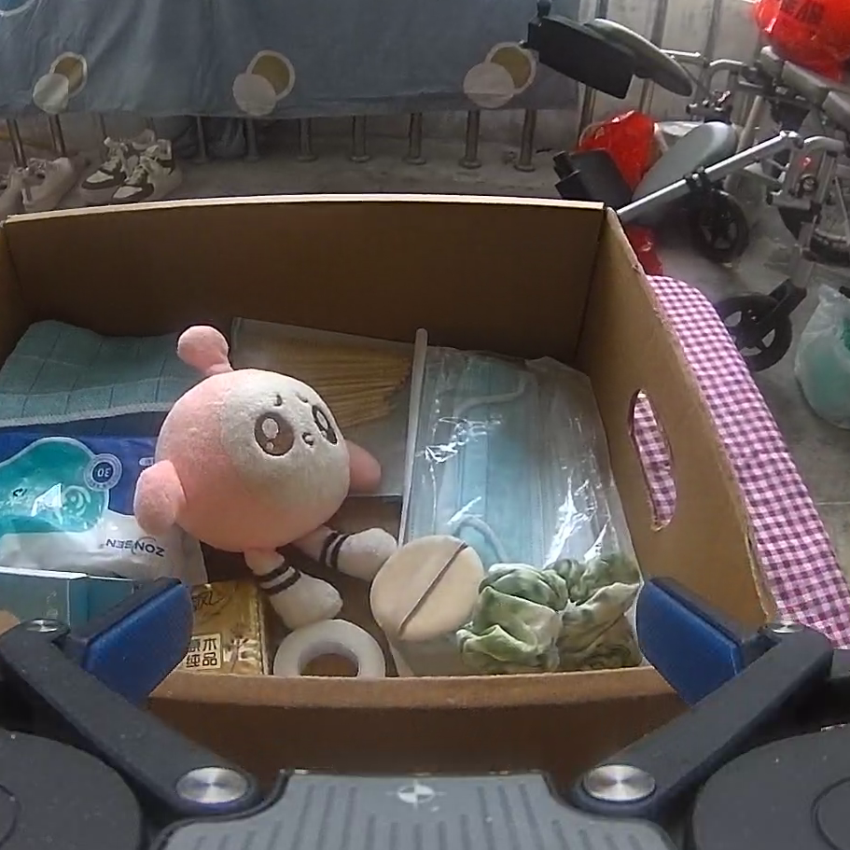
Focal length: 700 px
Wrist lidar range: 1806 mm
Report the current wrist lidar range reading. The wrist lidar range reads 1806 mm.
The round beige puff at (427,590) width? Roughly 0.053 metres
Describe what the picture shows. A gripper with blue pads faces an open cardboard box holding a pink and white plush toy, packaged face masks, a wipes pack, a green scrunchie and other small items, with shoes and a wheelchair-like frame in the background.
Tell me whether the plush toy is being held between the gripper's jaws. No, it isn't.
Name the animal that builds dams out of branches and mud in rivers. The beaver.
